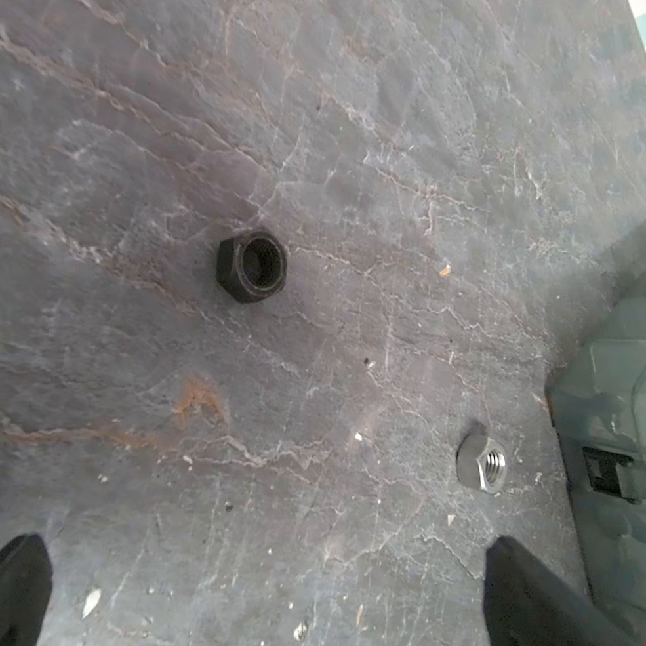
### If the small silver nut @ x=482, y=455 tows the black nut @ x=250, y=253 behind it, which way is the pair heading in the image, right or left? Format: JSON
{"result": "right"}

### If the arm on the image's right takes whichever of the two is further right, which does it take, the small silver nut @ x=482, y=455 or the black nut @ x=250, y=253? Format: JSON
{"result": "the small silver nut"}

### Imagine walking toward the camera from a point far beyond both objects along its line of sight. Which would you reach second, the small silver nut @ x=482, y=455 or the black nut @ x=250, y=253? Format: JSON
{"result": "the black nut"}

